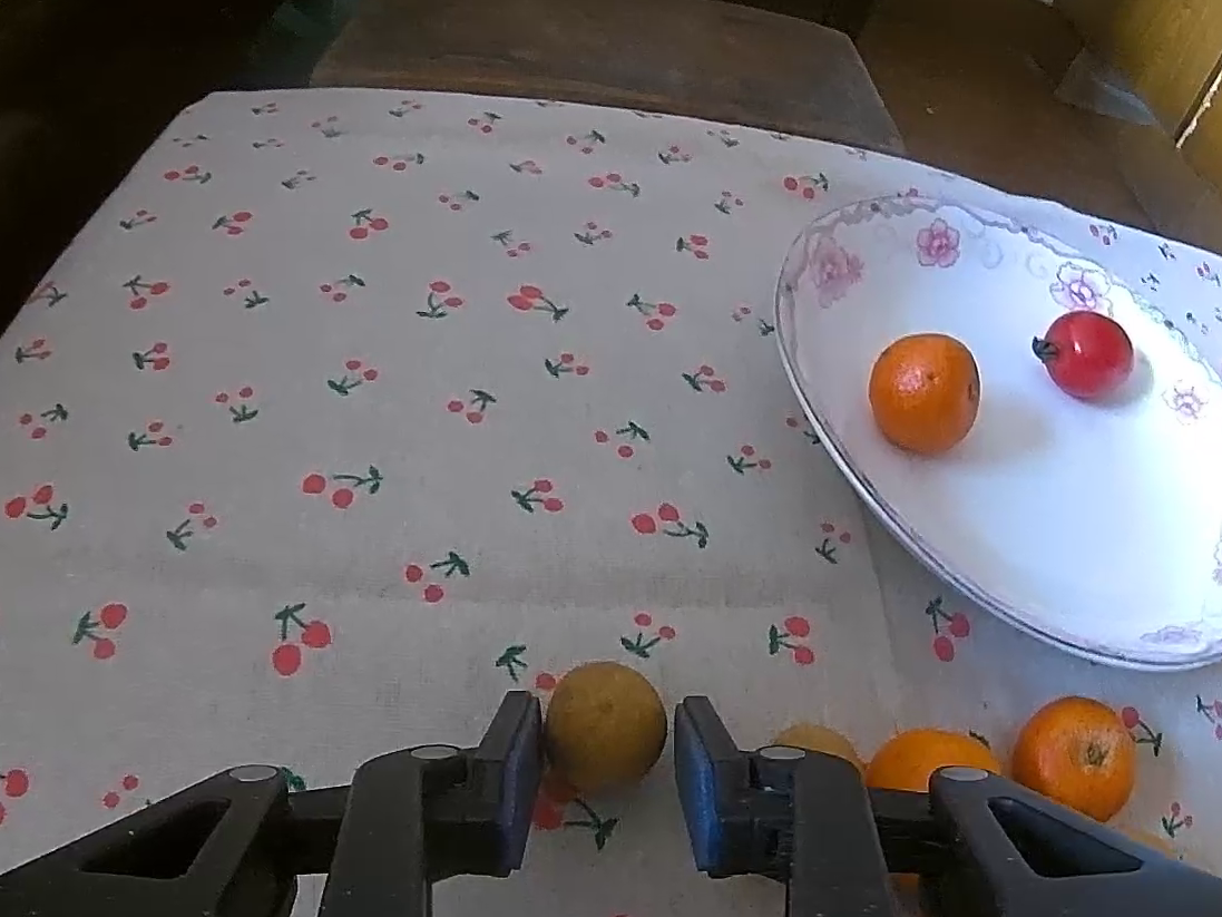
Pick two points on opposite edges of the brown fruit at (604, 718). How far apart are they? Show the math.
True size ≈ 2.5 cm
Endpoints: (603, 660), (607, 795)
Size in pixels = sqrt((607 - 603)^2 + (795 - 660)^2) = 135 px
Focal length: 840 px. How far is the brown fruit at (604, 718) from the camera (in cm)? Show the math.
Depth = focal length * true size / size in pixels = 840 * 2.5 / 135 = 15.6 cm
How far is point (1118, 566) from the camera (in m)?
0.224
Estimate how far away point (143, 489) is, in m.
0.186
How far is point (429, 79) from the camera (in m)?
0.323
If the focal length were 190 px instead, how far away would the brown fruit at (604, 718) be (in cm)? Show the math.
Depth = focal length * true size / size in pixels = 190 * 2.5 / 135 = 3.5 cm
